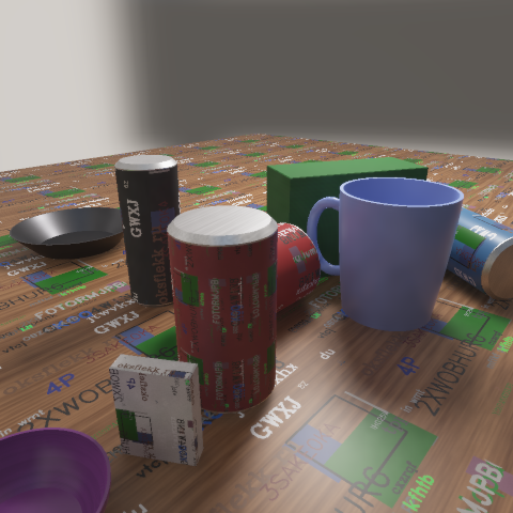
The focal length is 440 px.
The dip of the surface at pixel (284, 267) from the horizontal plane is 62 deg.
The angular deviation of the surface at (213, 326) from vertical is 0 deg.
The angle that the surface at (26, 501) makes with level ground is 0 deg.
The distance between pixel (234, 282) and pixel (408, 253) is 0.160 m.
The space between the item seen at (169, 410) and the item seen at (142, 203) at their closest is 0.157 m.
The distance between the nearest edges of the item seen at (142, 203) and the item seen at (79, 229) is 0.093 m.
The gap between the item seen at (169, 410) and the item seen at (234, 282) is 0.026 m.
